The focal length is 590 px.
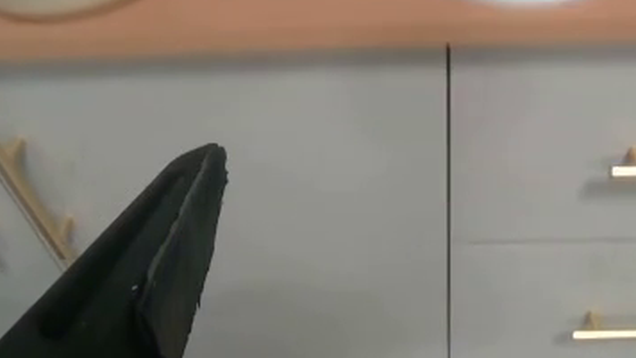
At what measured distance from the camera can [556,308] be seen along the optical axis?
582 millimetres

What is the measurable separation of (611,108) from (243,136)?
0.926 feet

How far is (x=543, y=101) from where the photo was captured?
41.0 centimetres

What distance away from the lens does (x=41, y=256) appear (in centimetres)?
61.0

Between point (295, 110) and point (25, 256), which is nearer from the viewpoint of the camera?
point (295, 110)

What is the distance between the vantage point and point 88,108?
46.8 centimetres

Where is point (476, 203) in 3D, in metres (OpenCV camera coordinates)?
(0.137, 0.021, 0.491)

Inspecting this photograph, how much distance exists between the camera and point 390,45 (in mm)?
378

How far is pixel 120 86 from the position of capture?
450 mm

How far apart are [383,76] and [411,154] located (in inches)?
3.05

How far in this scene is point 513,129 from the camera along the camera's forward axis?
1.417 ft

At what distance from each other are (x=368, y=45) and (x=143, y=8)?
0.523 feet

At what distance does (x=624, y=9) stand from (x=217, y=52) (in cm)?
27.4

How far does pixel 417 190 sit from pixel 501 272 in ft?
0.46

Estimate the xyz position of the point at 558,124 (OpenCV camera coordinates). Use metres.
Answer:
(0.183, -0.042, 0.423)

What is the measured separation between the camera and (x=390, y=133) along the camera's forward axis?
449 millimetres

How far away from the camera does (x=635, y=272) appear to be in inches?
20.97

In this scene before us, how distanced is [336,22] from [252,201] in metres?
0.20

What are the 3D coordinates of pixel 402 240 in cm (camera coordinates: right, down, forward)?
(7.9, 5.7, 53.4)

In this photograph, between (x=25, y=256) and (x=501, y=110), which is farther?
(x=25, y=256)
